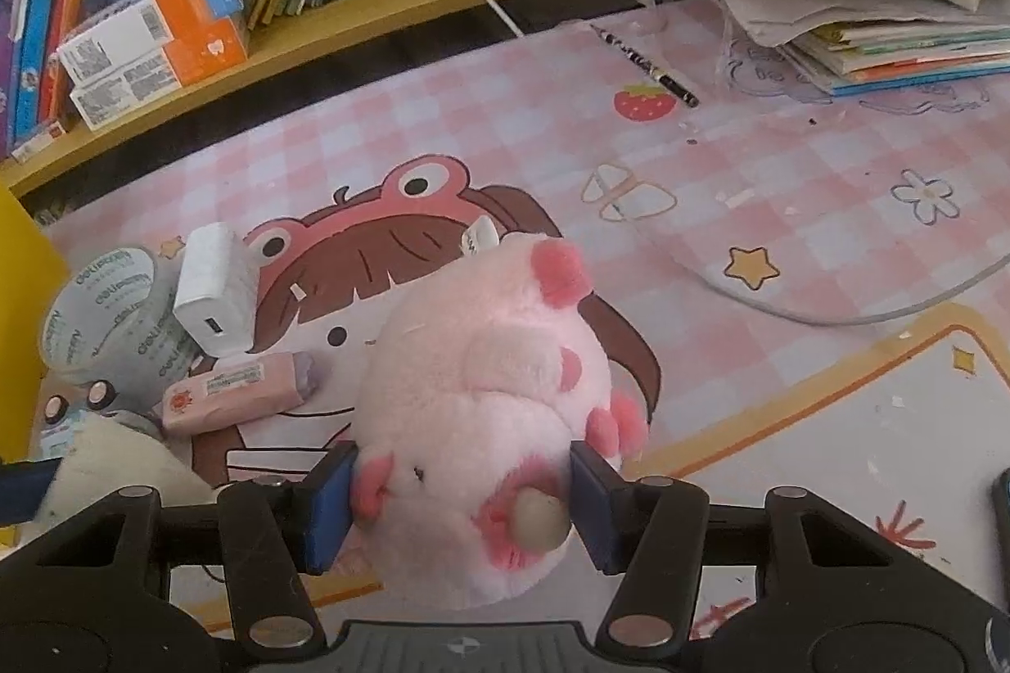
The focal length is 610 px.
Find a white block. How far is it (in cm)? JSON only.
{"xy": [218, 275], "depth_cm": 26.9}
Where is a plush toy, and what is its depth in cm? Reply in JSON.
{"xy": [486, 371], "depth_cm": 13.8}
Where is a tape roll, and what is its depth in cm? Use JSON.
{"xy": [122, 345], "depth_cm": 25.4}
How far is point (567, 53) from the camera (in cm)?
40.2
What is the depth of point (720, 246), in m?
0.269
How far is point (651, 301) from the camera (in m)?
0.260
